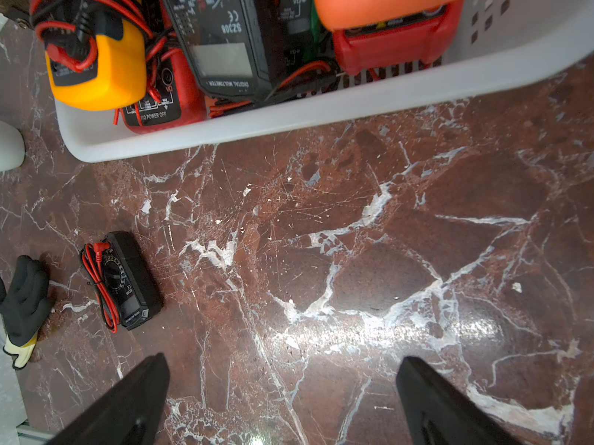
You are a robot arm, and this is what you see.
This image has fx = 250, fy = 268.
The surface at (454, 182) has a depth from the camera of 0.205 meters.
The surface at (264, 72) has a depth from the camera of 0.147 meters.
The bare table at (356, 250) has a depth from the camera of 0.236 meters.
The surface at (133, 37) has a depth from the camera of 0.154 meters.
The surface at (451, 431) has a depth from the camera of 0.070 meters.
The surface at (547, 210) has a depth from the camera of 0.189 meters.
